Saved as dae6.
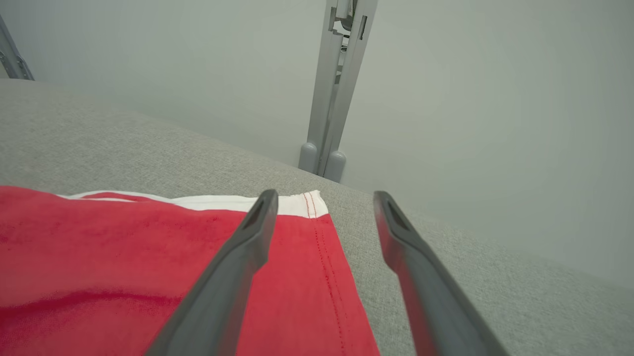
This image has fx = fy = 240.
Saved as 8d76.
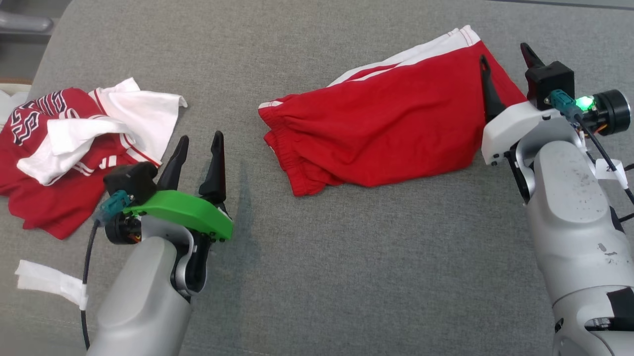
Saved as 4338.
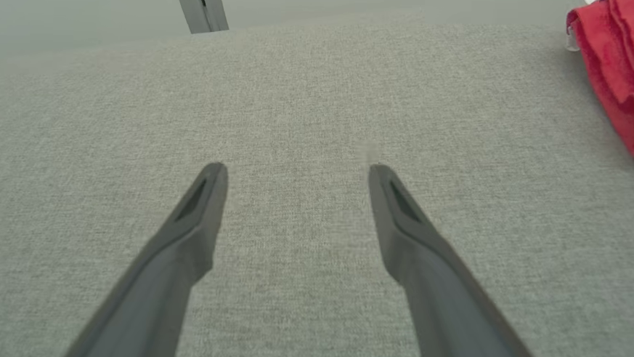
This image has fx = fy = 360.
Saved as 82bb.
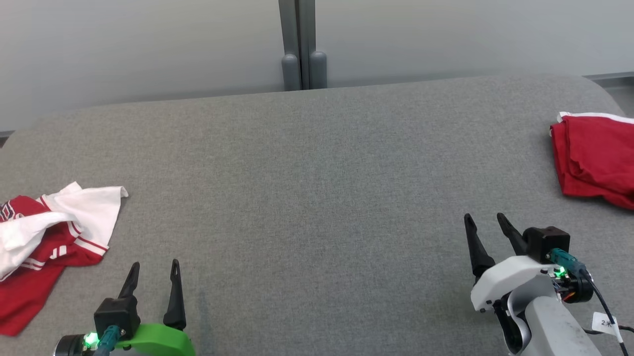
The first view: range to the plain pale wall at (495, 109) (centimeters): 41
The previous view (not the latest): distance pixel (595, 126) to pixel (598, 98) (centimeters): 2
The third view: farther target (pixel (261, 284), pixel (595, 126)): pixel (595, 126)
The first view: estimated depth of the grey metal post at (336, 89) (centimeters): 48
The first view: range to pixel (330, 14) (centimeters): 41
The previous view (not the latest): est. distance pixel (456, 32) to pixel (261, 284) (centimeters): 26
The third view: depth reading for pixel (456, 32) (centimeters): 30
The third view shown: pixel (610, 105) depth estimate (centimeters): 21
